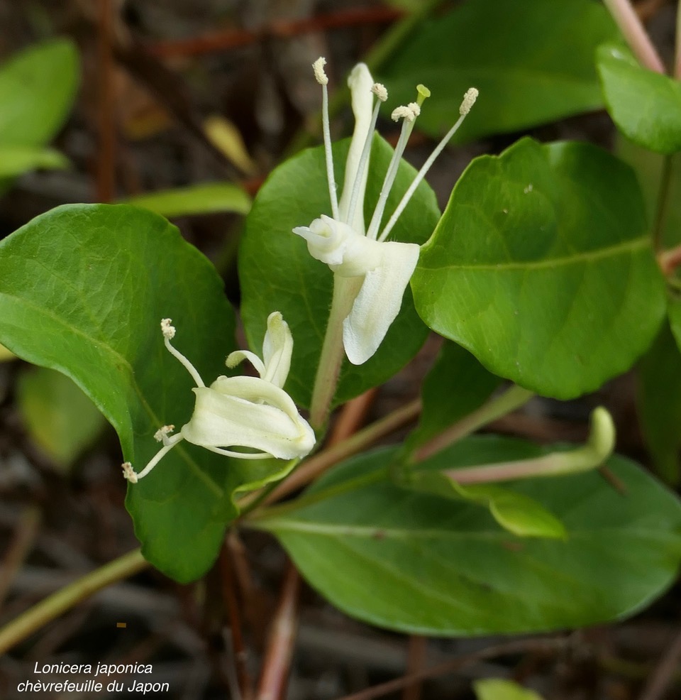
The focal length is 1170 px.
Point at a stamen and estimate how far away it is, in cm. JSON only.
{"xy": [326, 133], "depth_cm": 12.7}
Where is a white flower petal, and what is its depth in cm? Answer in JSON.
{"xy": [357, 143], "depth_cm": 13.0}
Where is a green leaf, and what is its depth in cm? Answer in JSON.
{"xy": [311, 278], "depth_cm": 13.6}
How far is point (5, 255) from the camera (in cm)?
11.8
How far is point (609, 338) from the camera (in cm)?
14.3
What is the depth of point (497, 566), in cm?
16.3
